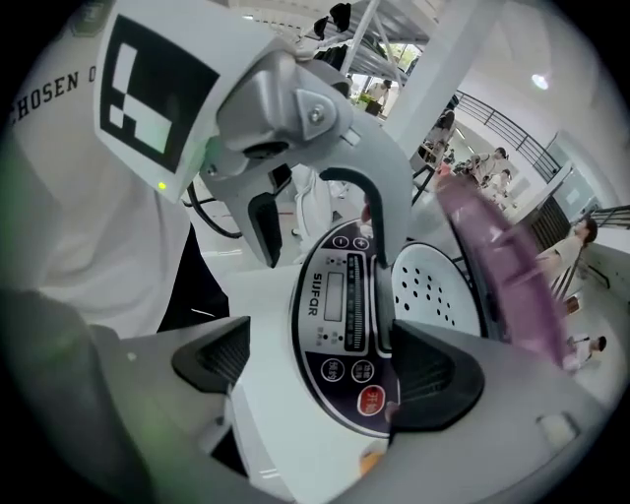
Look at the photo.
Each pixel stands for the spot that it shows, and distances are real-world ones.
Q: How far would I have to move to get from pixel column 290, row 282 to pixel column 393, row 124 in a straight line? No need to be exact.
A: 121 cm
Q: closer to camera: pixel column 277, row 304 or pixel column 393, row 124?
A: Pixel column 277, row 304
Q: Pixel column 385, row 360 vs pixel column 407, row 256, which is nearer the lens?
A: Pixel column 385, row 360
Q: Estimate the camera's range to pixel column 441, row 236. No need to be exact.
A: 184 cm
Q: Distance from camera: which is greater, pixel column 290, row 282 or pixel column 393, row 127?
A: Pixel column 393, row 127
